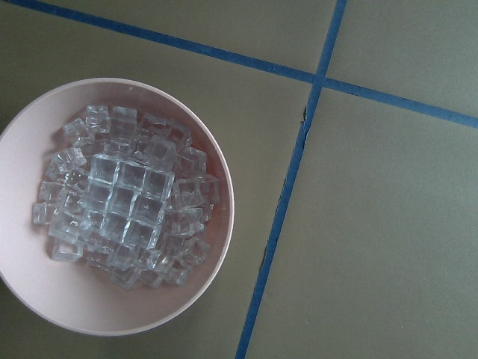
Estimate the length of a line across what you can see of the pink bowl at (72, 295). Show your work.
Actual size: about 20.1 cm
Opposite edges: (116, 78), (116, 335)
Apparent size = 335 - 78 = 257 px
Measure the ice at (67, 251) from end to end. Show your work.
Actual size: about 2.5 cm
Opposite edges: (53, 248), (81, 255)
Apparent size = sqrt((81 - 53)^2 + (255 - 248)^2) = 29 px
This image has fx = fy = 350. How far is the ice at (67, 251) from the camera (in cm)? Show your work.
Depth = focal length * actual size / apparent size = 350 * 2.5 / 29 = 30.2 cm
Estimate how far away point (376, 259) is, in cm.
35.5
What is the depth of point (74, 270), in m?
0.325
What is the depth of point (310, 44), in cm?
35.4
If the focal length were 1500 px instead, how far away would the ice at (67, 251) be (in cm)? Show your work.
Depth = focal length * actual size / apparent size = 1500 * 2.5 / 29 = 129.3 cm
